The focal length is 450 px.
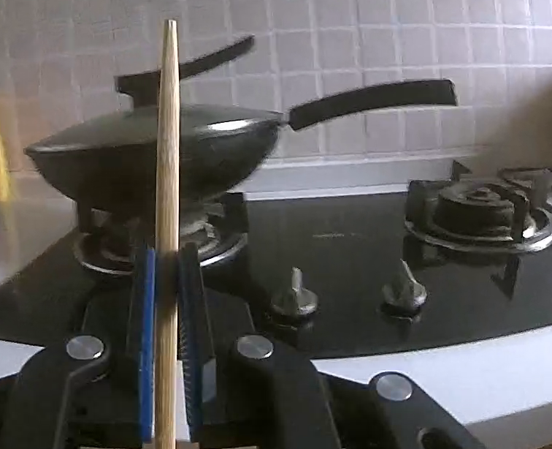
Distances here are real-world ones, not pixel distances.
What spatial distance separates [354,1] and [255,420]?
0.77 meters

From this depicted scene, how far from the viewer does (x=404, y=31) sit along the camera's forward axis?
0.73 m

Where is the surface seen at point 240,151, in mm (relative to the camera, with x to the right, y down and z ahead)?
(-34, -71, 434)

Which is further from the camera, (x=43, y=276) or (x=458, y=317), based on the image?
(x=43, y=276)

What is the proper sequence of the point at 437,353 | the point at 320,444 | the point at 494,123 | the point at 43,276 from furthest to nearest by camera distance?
the point at 494,123 > the point at 43,276 > the point at 437,353 > the point at 320,444

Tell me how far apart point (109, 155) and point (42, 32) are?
1.713 feet

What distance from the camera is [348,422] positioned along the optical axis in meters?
0.08

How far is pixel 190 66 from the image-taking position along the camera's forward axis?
48.4 centimetres

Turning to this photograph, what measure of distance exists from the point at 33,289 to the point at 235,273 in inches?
8.58

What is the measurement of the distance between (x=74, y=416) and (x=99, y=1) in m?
0.81

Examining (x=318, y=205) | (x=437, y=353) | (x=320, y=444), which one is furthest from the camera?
(x=318, y=205)

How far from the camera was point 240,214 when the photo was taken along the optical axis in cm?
54.7

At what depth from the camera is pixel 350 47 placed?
735 mm

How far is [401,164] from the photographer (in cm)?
78.0

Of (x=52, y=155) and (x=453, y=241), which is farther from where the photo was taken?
(x=453, y=241)

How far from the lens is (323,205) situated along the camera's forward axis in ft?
2.24

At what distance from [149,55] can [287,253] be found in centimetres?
45.5

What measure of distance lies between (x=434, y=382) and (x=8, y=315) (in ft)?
1.23

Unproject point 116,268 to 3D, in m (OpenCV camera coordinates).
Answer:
(-0.173, 0.052, 0.472)

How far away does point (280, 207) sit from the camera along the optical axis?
2.232 ft

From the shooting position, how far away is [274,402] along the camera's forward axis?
0.08 meters

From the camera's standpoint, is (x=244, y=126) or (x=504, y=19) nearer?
(x=244, y=126)

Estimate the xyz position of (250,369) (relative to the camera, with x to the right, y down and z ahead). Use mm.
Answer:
(-4, 28, 83)
